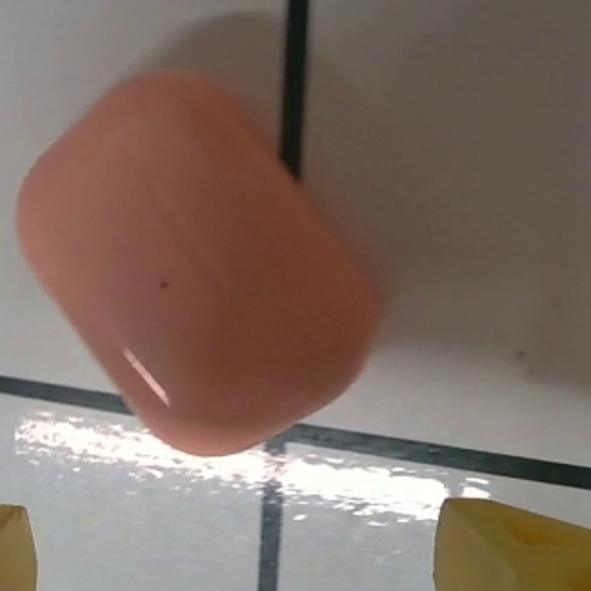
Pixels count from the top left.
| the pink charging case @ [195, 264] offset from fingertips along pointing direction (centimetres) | 2.8 |
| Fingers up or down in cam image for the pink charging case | up |
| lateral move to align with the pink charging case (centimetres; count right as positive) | -0.5 |
